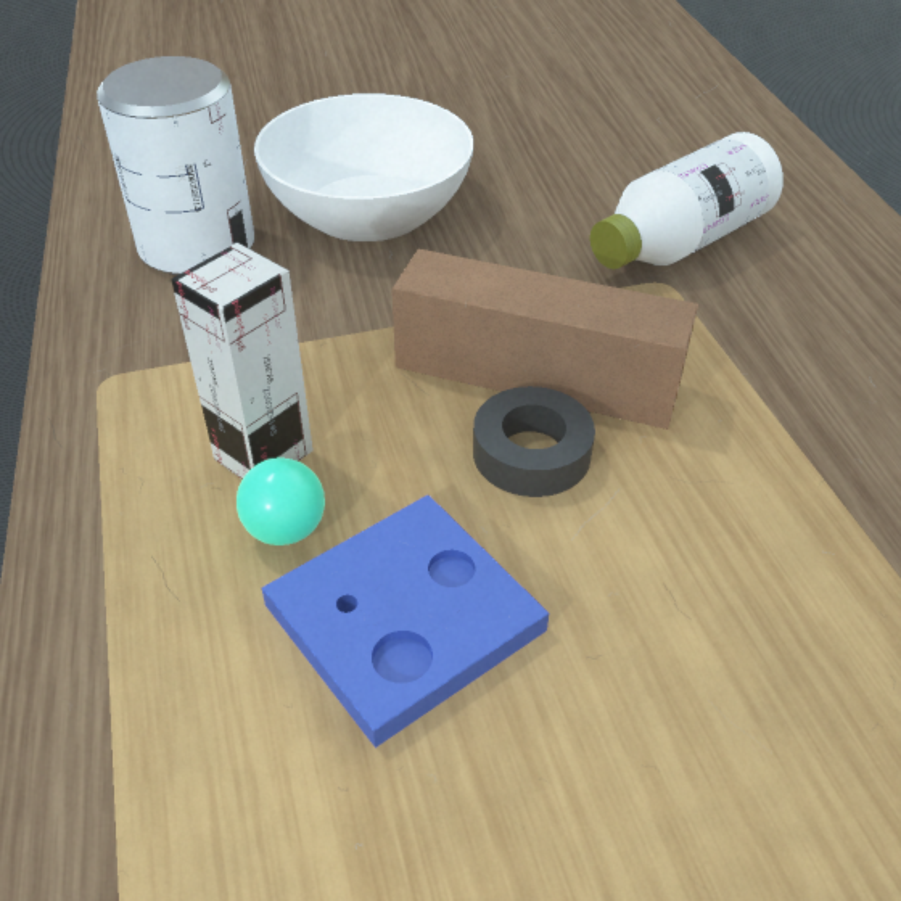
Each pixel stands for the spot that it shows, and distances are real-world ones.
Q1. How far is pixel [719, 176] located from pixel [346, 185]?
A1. approximately 0.254m

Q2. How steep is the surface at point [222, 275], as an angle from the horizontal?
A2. approximately 0 deg

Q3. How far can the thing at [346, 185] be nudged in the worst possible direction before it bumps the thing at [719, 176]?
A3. approximately 0.091m

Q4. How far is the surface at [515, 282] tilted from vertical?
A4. approximately 90 deg

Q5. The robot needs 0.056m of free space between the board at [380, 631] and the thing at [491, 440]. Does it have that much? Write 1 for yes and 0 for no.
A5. 0

